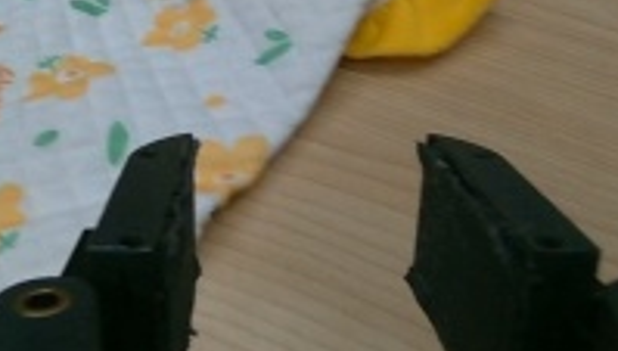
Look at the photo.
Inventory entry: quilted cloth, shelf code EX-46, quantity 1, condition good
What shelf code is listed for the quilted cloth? The shelf code listed is EX-46.
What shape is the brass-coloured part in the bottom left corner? It is a round ring.
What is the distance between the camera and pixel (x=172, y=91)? 21.2 cm
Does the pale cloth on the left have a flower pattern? Yes, the pale cloth has a flower pattern.
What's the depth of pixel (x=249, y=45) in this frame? 22.0 cm
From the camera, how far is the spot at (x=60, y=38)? 22.9 cm
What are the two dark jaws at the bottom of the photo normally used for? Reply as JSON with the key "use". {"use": "gripping and holding objects"}
